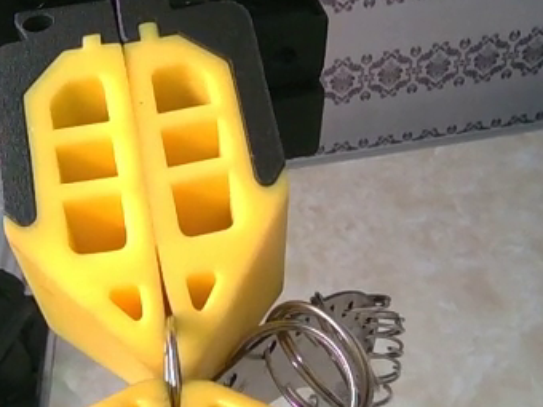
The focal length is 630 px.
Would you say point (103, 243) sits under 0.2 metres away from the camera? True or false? True
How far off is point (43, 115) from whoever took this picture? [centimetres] Depth: 11.1 centimetres.
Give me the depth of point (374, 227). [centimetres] The camera is 73.0 centimetres from point (374, 227).
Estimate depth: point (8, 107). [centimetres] Around 11.1 centimetres.
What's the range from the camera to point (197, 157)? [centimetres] 11.8 centimetres, roughly.
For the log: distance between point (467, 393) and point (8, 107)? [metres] It's about 0.554 metres.
